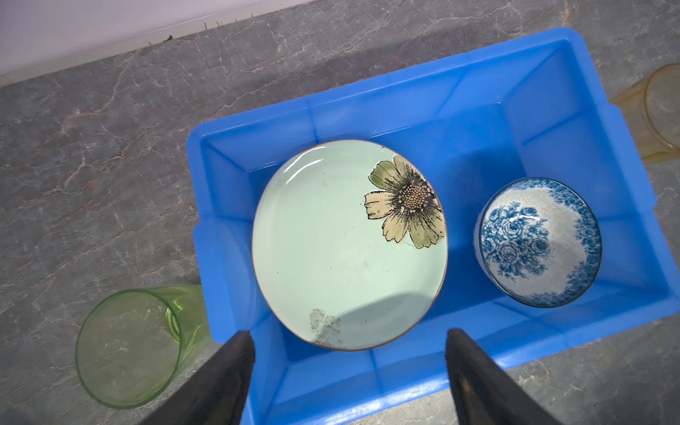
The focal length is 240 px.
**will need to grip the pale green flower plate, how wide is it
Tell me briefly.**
Something like 0.197 m.

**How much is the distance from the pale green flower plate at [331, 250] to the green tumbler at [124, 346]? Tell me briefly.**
About 0.183 m, straight-line.

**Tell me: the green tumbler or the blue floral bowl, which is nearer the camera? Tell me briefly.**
Pretty sure it's the green tumbler.

